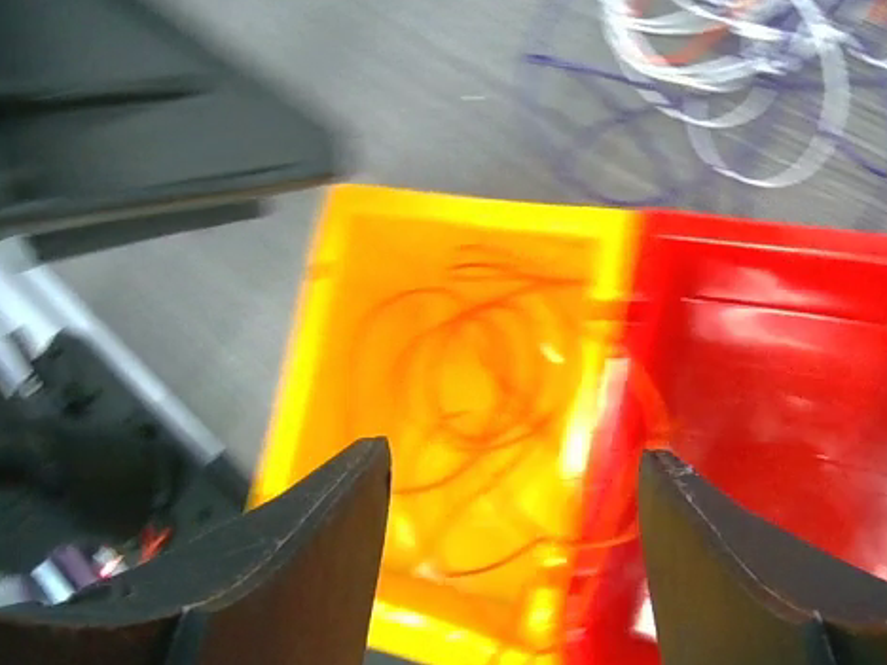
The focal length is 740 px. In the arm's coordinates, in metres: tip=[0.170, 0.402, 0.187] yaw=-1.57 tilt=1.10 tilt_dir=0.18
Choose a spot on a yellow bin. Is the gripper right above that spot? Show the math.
Yellow bin: at (455, 324)
Going straight down, the gripper lands at: (615, 490)
Offset right in the picture ≈ -0.088 m
Offset up in the picture ≈ 0.079 m
Picture right, in the arm's axes = (cos(yaw), sin(yaw)) = (cos(-1.57), sin(-1.57)) = (0.001, -1.000)
Picture up, in the arm's axes = (-sin(yaw), cos(yaw)) = (1.000, 0.001)
Move = offset right × picture right + offset up × picture up = -0.088 × (0.001, -1.000) + 0.079 × (1.000, 0.001) = (0.079, 0.088) m
New position = tip + move = (0.170, 0.402) + (0.079, 0.088) = (0.249, 0.490) m
Length of the move = √(0.079² + 0.088²) = 0.118 m
Lined up (within 0.02 m)? 0.118 ≥ 0.02, so no
